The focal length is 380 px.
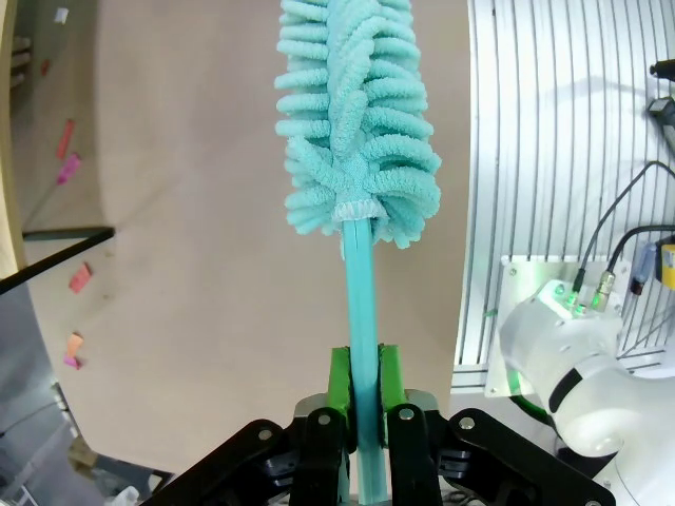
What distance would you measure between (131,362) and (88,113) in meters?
0.325

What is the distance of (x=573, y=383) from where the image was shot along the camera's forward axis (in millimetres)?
359

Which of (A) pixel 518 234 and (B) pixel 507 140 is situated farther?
(A) pixel 518 234

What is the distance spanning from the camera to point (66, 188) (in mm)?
386

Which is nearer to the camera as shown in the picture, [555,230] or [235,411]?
[235,411]

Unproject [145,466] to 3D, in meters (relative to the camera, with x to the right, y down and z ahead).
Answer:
(-0.330, 0.351, 0.523)

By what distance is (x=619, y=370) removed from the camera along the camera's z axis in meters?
0.334

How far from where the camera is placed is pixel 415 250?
0.386m

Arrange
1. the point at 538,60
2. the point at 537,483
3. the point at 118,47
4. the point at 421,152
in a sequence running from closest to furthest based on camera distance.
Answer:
the point at 537,483, the point at 421,152, the point at 118,47, the point at 538,60

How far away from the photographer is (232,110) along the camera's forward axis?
0.352 metres

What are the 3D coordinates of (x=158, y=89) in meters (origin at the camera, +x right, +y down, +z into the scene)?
(-0.192, -0.180, 0.347)

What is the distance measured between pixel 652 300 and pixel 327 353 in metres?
0.586

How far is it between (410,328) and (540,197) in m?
0.279

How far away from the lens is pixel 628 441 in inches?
10.45

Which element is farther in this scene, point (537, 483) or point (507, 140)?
point (507, 140)

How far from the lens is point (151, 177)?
1.237ft

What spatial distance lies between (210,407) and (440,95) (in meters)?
0.463

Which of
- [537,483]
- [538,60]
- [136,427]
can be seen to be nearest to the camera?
[537,483]

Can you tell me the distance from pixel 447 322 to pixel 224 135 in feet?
1.013

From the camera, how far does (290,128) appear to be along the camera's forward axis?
12.4 centimetres

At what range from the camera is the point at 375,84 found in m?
0.120

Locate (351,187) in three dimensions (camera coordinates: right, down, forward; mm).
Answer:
(4, -23, 121)

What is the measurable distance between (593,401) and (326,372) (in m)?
0.304
